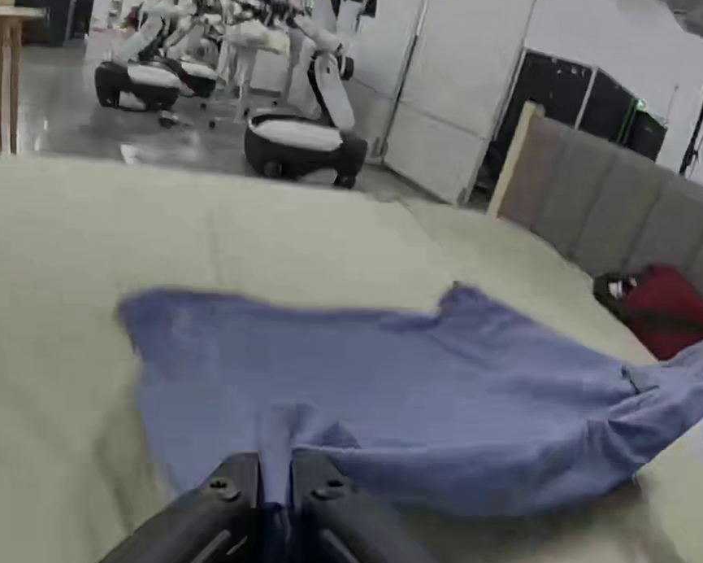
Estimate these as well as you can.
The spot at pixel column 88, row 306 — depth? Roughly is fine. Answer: 44 centimeters
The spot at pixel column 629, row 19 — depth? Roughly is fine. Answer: 530 centimeters
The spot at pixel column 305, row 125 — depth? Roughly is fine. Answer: 257 centimeters
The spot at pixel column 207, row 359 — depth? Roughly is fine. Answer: 43 centimeters
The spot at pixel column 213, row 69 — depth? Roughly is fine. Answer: 466 centimeters
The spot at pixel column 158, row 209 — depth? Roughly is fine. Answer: 72 centimeters
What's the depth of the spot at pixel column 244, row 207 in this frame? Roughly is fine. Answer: 84 centimeters
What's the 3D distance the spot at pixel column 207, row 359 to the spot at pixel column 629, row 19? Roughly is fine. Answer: 751 centimeters
